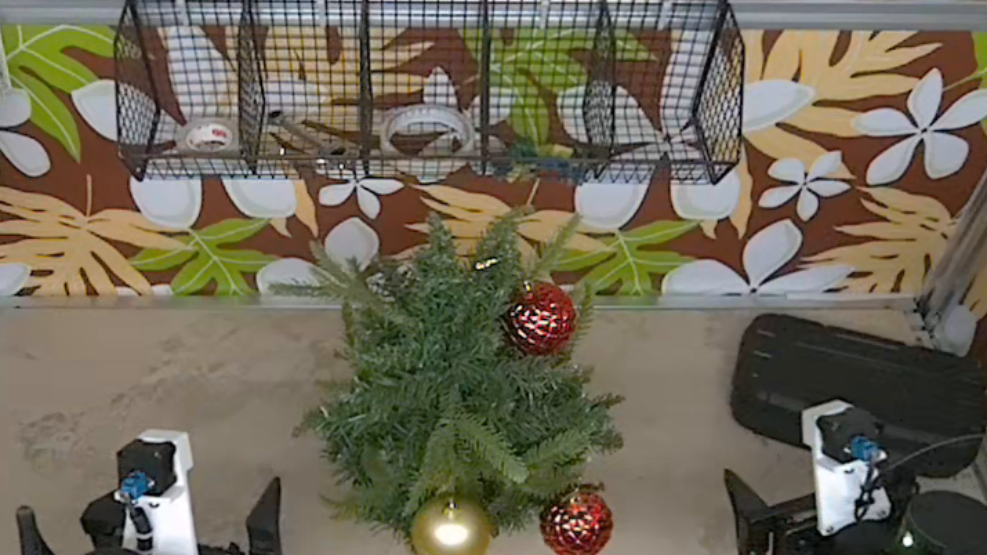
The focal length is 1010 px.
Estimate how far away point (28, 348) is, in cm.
119.9
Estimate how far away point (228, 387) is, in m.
1.160
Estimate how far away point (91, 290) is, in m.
1.269
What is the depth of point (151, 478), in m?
0.646
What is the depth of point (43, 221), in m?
1.167
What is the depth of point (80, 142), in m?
1.090
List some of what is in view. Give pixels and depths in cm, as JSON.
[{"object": "red patterned ornament ball", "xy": [540, 318], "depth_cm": 73.5}, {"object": "gold ornament ball", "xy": [450, 533], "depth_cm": 73.0}, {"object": "tape roll in basket", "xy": [446, 126], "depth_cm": 99.5}, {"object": "small green christmas tree", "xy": [425, 391], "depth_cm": 78.2}]
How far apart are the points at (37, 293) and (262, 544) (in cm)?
69.8
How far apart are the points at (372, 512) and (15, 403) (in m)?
0.532
